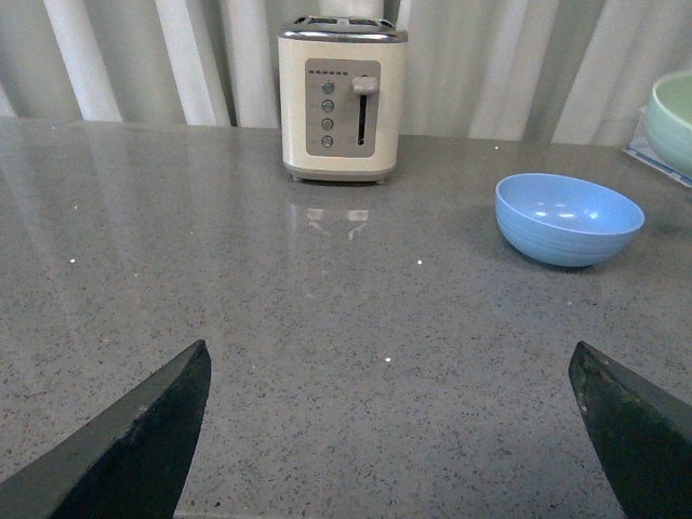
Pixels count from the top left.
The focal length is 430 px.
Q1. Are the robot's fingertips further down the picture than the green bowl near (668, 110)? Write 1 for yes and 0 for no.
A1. 1

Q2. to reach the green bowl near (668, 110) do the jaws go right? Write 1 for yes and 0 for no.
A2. 1

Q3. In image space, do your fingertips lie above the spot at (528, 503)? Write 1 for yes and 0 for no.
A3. 1

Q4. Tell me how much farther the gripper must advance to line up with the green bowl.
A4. 29.4 cm

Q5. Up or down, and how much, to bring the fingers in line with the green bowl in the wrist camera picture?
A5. Up 0.3 cm

